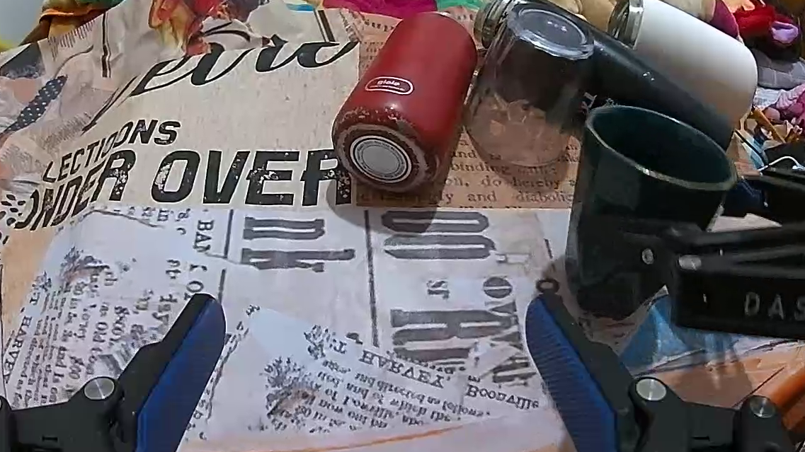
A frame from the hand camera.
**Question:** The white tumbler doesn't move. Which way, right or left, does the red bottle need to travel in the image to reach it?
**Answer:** right

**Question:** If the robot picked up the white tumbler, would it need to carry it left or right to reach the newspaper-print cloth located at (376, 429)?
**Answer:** left

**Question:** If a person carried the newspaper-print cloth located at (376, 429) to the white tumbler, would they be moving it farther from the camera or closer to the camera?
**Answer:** farther

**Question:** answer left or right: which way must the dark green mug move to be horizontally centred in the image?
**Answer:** left

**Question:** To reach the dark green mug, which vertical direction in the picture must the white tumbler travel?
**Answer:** down

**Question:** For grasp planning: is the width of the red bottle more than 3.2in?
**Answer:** no

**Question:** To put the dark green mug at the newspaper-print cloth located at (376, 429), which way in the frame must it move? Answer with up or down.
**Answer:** down

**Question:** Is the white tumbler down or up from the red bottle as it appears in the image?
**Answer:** up

